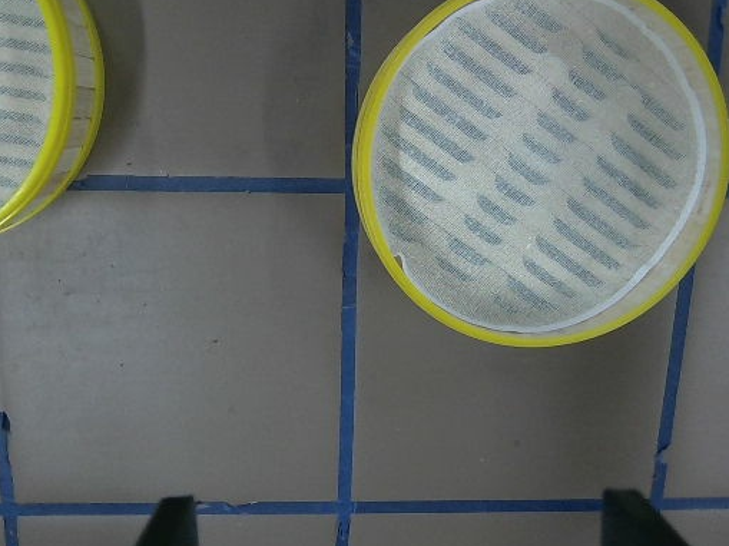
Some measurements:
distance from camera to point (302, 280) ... 45.8 cm.
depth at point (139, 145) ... 43.1 cm.
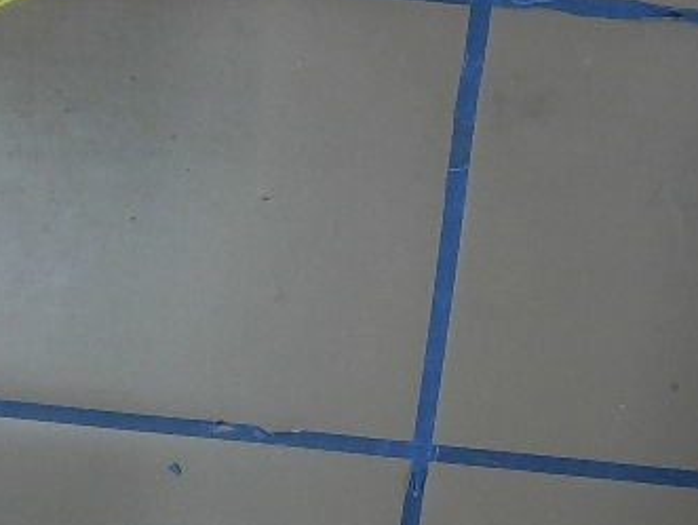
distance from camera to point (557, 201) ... 47.5 cm.
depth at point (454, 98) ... 46.4 cm.
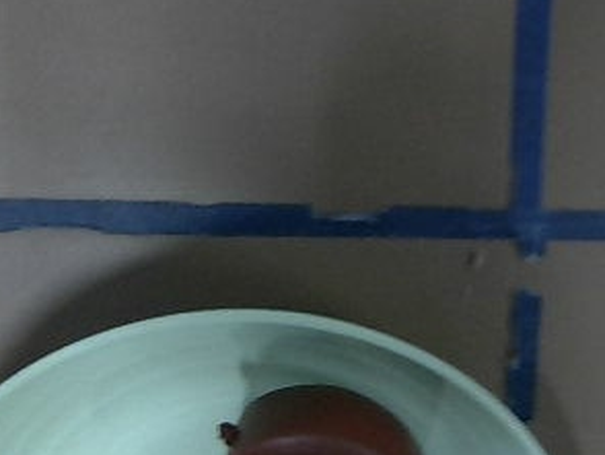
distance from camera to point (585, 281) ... 27.8 cm.
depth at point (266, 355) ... 27.9 cm.
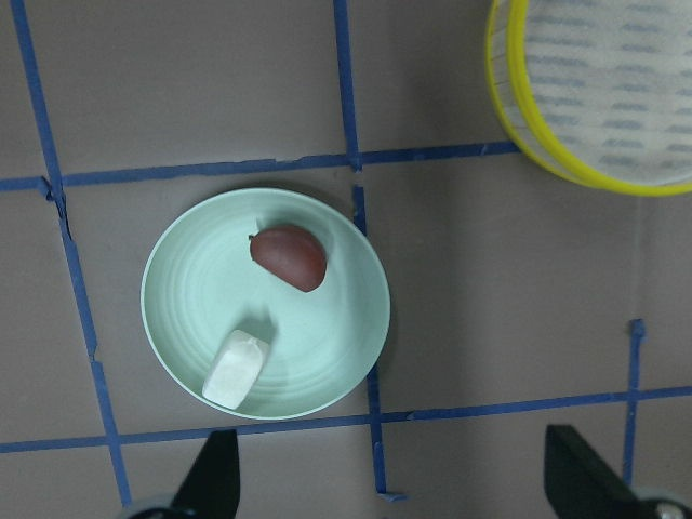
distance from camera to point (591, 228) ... 42.9 cm.
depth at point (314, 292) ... 43.1 cm.
